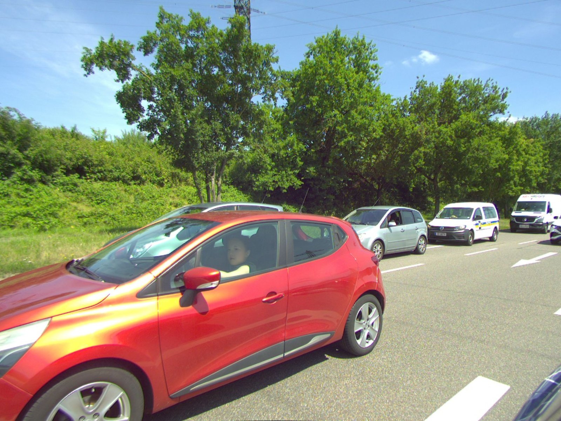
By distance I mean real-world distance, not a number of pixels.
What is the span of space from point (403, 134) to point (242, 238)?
83.0 feet

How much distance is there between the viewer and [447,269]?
8.49 metres

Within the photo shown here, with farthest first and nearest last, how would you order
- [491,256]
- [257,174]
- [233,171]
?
[233,171] → [257,174] → [491,256]

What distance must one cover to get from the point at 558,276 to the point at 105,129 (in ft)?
84.5

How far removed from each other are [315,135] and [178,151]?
50.5 feet

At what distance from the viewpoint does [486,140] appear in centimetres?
2133

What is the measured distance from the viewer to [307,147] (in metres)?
28.3

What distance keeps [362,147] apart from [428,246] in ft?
43.6

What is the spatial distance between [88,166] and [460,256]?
63.9ft

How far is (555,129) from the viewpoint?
149ft

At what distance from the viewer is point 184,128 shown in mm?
11477

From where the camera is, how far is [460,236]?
1427 cm

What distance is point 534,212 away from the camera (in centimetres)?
2262

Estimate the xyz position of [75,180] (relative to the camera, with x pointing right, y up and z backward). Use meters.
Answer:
(-10.78, 1.53, -18.15)

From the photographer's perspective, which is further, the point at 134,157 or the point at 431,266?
the point at 134,157

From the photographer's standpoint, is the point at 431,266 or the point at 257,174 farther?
the point at 257,174

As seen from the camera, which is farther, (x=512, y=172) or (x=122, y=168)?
(x=512, y=172)

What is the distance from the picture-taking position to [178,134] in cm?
1119

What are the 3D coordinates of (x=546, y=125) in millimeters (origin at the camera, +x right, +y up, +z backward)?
(33838, 10460, -44692)

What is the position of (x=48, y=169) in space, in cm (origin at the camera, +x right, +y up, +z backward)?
(-1219, 205, -1810)

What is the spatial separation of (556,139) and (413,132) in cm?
3258

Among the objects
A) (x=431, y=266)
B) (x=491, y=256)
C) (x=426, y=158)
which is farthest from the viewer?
(x=426, y=158)

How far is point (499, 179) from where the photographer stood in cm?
3435
